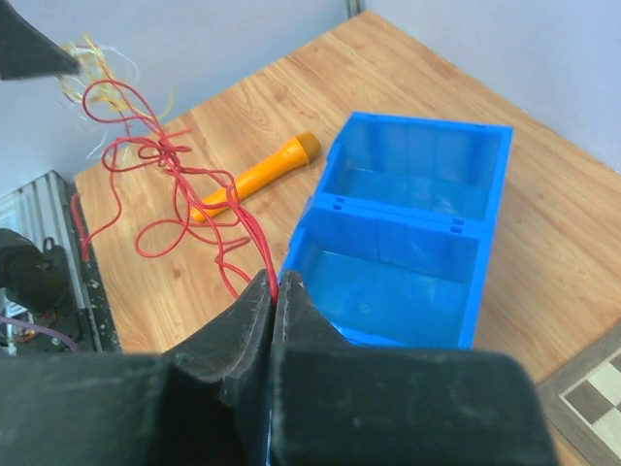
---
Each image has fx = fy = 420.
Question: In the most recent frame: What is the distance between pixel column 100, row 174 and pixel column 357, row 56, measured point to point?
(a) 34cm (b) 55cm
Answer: b

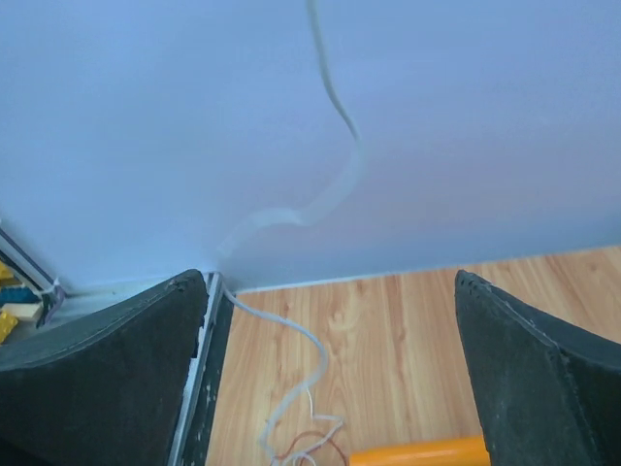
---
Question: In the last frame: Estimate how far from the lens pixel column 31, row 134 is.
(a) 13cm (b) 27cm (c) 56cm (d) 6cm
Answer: c

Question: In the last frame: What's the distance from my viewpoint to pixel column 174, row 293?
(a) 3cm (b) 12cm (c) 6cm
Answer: b

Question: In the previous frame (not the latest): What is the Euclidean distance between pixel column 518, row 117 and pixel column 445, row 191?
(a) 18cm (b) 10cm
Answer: a

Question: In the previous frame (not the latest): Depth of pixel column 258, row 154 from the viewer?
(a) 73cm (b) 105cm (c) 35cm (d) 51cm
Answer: a

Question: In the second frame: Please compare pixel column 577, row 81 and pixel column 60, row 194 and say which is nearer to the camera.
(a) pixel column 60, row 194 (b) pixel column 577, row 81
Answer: b

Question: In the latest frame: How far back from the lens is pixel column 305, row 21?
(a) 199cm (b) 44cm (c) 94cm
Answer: b

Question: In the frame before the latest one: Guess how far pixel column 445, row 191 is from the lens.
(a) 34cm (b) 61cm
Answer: b

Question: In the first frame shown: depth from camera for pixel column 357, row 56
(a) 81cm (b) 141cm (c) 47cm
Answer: a

